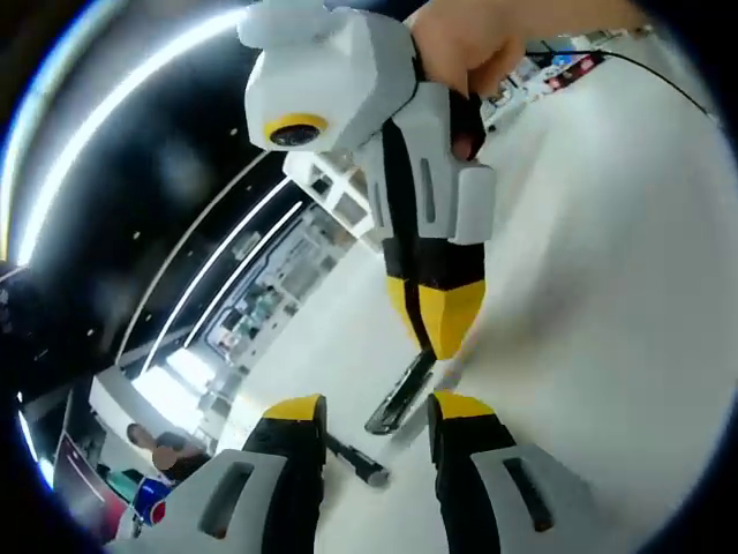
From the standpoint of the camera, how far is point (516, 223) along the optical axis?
0.211 m

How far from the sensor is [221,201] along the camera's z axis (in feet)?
8.823

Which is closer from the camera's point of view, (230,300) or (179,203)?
(179,203)

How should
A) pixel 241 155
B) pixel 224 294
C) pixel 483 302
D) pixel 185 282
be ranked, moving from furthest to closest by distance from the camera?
pixel 224 294 > pixel 185 282 > pixel 241 155 > pixel 483 302

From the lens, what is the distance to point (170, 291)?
8.870ft

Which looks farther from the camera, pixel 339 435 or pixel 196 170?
pixel 196 170

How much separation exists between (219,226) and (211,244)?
0.308 metres

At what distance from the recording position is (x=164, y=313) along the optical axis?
2806mm

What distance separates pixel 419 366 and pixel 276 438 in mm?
100

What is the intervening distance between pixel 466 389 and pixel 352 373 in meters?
0.197

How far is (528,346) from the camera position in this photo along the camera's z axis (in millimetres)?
112

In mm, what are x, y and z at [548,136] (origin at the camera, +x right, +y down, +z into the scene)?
(277, -229, 264)

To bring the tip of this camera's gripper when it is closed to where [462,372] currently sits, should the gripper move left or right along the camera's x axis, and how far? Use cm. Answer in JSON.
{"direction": "right", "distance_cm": 6.1}

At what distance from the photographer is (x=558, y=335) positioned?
0.322 ft

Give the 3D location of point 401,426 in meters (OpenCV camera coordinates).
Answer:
(0.020, 0.104, 0.152)

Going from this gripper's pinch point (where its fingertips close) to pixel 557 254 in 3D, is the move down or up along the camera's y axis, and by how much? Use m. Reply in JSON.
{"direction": "up", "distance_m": 0.069}

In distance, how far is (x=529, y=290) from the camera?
0.462 ft

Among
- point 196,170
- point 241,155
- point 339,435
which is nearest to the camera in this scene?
point 339,435

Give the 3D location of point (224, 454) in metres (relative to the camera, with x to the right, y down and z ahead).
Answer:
(-0.045, 0.052, 0.050)

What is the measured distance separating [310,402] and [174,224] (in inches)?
126.86

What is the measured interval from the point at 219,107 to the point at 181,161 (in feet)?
2.188

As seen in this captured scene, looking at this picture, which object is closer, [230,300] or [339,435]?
[339,435]

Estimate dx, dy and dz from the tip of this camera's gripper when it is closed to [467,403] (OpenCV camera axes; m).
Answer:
(0.042, 0.001, -0.036)

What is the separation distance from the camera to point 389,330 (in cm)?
30.8

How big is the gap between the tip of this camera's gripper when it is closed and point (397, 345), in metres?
0.138

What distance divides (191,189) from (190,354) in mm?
3441

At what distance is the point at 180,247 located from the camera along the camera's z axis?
97.22 inches
